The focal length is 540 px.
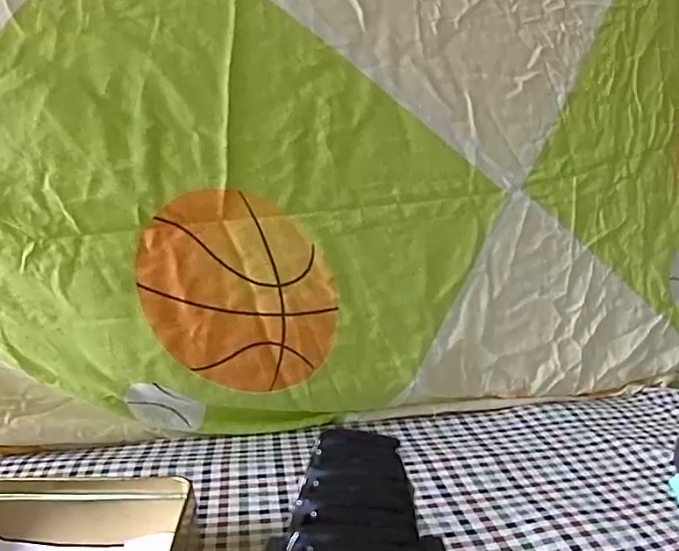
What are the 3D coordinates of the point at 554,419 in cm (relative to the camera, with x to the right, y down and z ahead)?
(20.1, 12.6, 45.8)

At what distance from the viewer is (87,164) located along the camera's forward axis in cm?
36.1

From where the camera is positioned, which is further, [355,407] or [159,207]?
[355,407]

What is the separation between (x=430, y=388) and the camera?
1.506ft

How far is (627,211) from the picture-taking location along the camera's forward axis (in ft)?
1.626

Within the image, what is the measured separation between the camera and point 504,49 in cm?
44.7

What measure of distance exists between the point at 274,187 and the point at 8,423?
296mm

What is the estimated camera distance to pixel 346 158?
1.364ft

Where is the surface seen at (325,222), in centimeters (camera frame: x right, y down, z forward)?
(-1.0, -4.2, 41.5)

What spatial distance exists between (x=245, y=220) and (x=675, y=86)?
0.499 m

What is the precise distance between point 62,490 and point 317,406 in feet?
0.740

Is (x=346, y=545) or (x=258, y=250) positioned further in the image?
(x=258, y=250)

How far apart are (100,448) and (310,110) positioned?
1.080ft

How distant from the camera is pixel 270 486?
0.353 metres

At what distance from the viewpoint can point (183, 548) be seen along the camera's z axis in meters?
0.211

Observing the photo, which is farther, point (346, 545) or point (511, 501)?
point (511, 501)

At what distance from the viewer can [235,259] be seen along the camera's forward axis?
0.399 meters

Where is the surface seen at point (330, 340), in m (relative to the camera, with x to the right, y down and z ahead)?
(-0.007, 0.051, 0.423)

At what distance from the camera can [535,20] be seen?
1.491ft

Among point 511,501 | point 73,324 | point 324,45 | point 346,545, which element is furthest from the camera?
point 324,45

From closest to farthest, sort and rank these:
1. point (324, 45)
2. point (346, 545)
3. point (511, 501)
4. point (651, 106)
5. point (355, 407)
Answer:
1. point (346, 545)
2. point (511, 501)
3. point (324, 45)
4. point (355, 407)
5. point (651, 106)

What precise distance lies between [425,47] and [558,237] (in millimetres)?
210

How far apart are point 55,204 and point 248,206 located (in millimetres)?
146
